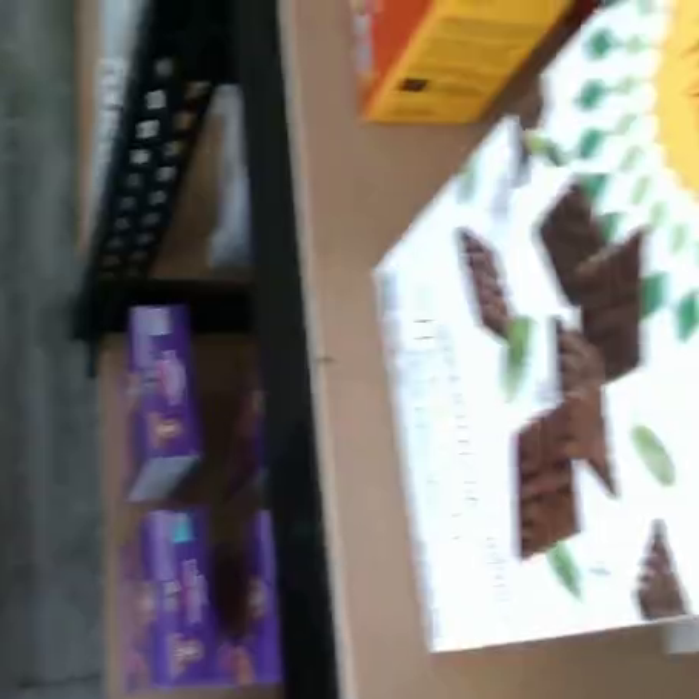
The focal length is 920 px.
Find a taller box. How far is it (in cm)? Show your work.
Location: (566, 306)
Edges: (564, 49), (564, 633)
Size in the image = 633 - 49 = 584 px
True size: about 15.0 cm
Depth = focal length * true size / size in the image = 920 * 15.0 / 584 = 23.6 cm
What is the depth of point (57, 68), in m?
1.20
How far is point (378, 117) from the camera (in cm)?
37.8
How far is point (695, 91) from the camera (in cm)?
19.5
